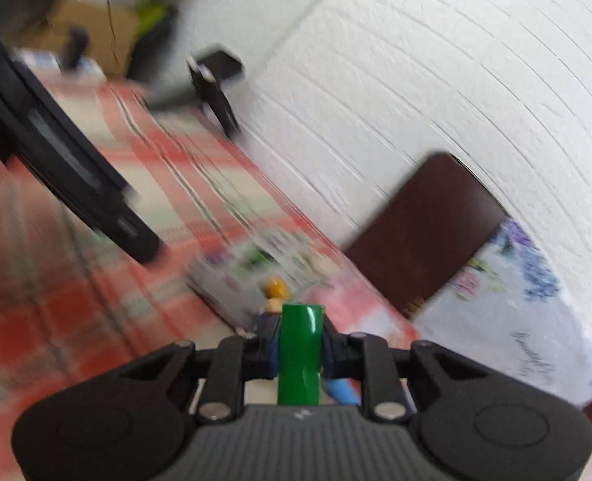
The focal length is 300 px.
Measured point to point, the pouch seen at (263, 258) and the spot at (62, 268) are 0.15 m apart.
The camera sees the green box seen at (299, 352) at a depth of 0.11 m.
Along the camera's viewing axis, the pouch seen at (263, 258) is 0.23 m out.
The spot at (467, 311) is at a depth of 0.41 m.
